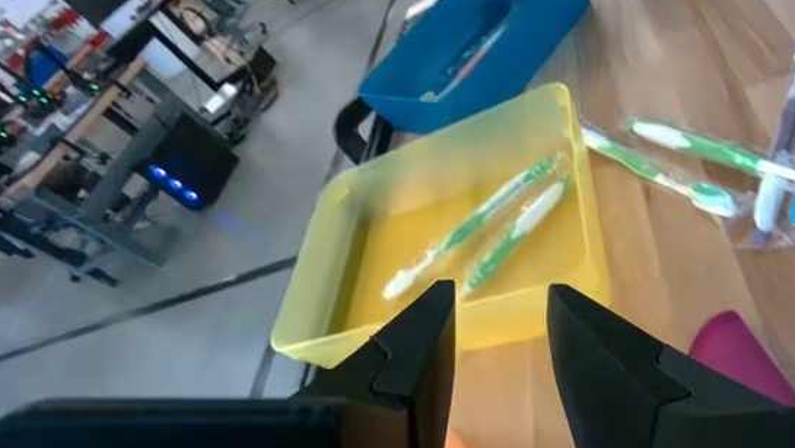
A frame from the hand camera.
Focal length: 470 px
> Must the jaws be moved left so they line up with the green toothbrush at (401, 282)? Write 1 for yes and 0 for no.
1
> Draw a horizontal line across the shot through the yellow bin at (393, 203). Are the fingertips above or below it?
In the shot, the fingertips are below the yellow bin at (393, 203).
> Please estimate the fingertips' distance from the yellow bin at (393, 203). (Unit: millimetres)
roughly 384 millimeters
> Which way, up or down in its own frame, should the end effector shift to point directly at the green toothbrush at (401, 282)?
The gripper should go down.
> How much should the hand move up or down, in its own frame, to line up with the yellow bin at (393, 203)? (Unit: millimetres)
Move the gripper 85 millimeters down.
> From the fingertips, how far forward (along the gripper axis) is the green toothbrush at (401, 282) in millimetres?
The green toothbrush at (401, 282): 274 millimeters.
